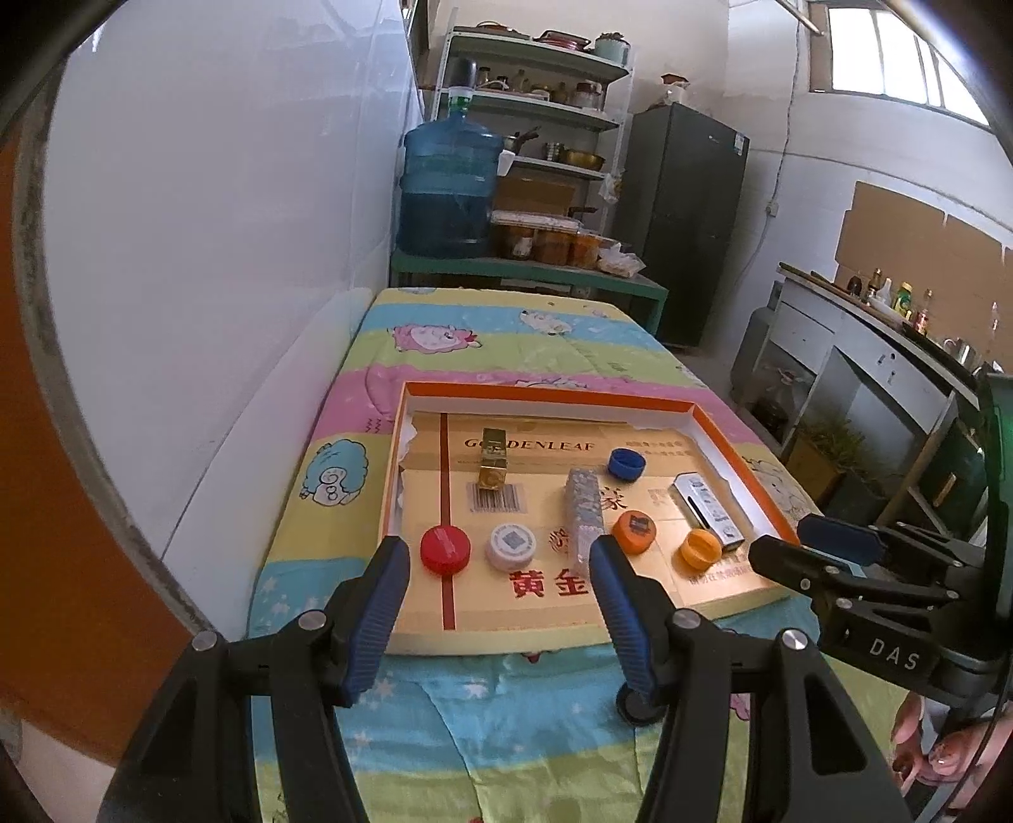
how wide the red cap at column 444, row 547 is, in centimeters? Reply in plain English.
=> It measures about 2.9 centimetres.
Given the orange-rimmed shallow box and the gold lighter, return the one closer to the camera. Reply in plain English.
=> It's the orange-rimmed shallow box.
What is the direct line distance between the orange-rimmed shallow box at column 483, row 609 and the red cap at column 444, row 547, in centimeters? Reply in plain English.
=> ~4.3 centimetres
